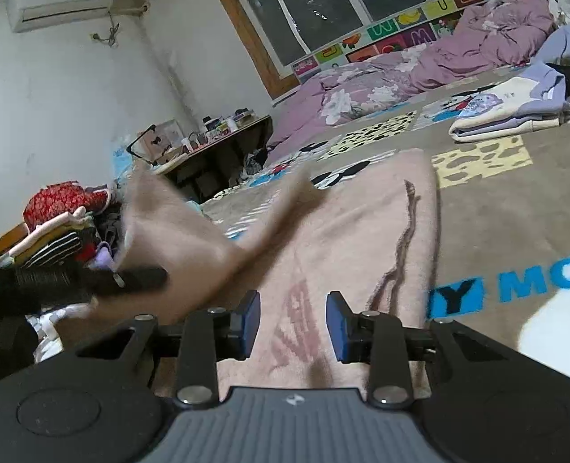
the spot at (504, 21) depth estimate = 968 mm.
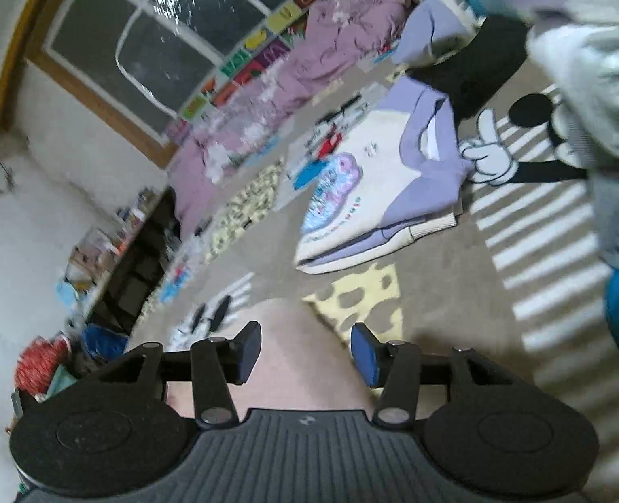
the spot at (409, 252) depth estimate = 243 mm.
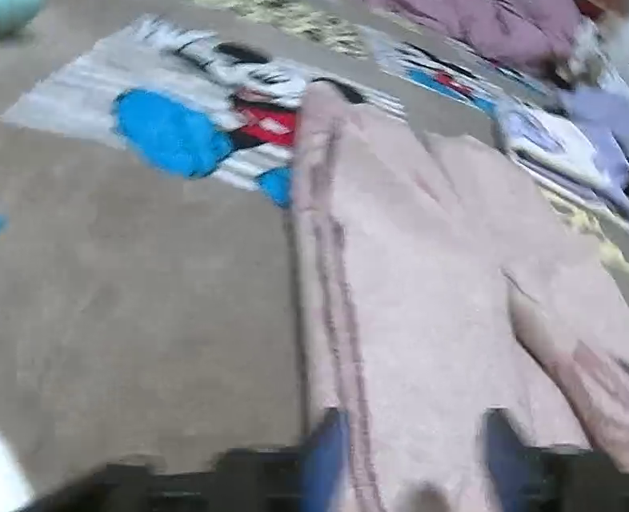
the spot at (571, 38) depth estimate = 1454 mm.
